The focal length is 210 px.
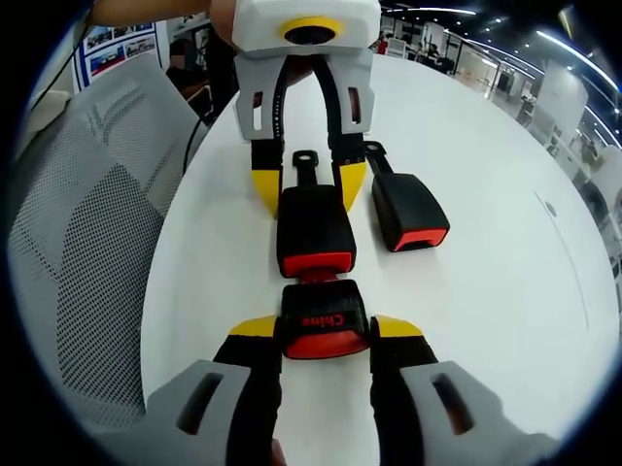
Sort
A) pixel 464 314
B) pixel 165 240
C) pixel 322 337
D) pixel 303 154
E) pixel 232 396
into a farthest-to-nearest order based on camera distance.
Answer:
pixel 303 154, pixel 165 240, pixel 464 314, pixel 322 337, pixel 232 396

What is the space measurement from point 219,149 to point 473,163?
403 millimetres

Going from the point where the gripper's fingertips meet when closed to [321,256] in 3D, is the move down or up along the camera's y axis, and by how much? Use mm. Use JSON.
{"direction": "up", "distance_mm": 48}

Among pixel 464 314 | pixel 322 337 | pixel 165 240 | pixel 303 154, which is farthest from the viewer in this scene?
pixel 303 154

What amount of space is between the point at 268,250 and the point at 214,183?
0.380ft

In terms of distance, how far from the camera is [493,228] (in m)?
0.181

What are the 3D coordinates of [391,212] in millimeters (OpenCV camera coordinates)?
(56, -16, 149)

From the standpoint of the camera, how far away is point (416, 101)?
403 millimetres

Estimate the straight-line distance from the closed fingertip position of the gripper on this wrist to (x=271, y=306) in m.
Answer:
0.039

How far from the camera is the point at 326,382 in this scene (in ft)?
0.347

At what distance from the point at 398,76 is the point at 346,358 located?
0.861m

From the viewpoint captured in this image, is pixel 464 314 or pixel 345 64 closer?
pixel 345 64

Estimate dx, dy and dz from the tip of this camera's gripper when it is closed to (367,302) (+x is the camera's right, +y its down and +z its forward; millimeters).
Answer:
(32, -13, 13)

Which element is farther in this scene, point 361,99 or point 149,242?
point 149,242

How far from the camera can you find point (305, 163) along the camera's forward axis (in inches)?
8.45

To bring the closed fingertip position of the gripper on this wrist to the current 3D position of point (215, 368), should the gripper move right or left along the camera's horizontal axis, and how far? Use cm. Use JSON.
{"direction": "left", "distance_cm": 4.1}

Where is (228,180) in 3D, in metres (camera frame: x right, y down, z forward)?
(-0.098, -0.060, 0.212)

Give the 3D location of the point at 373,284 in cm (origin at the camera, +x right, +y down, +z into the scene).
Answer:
(4.2, 3.8, 14.6)

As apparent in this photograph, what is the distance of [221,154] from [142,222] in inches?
5.34

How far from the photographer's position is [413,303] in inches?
5.37

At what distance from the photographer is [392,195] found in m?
0.157

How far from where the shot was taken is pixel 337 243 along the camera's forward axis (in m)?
0.129

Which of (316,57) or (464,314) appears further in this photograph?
(464,314)

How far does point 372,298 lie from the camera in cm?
14.0

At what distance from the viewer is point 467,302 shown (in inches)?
5.26

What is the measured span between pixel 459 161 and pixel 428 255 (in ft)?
0.689

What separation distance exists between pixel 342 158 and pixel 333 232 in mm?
56
